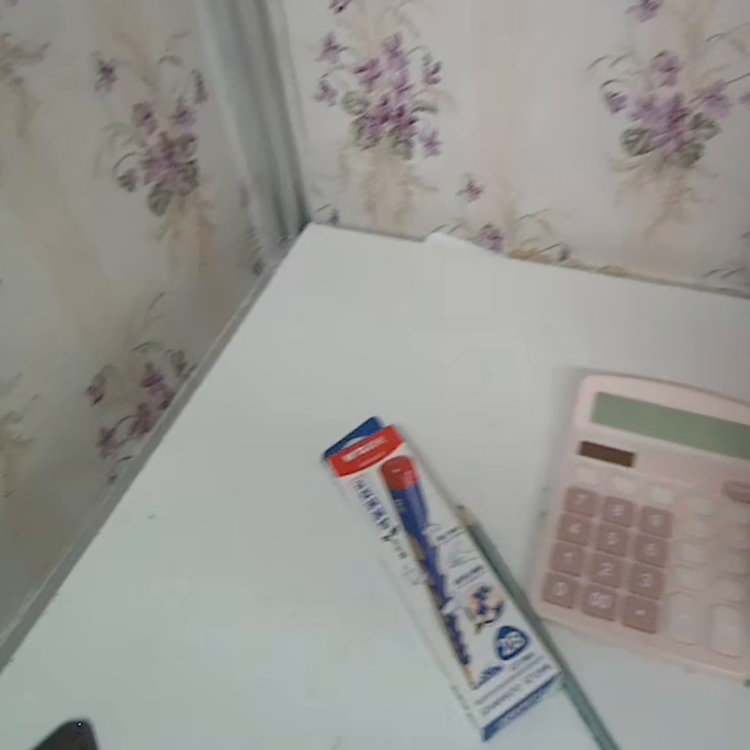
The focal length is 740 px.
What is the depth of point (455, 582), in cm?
40.8
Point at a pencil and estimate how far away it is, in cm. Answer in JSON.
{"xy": [602, 736], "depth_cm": 36.2}
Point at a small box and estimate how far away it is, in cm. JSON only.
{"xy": [492, 658], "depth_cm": 37.8}
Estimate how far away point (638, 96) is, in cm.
54.5
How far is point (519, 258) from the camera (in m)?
0.660
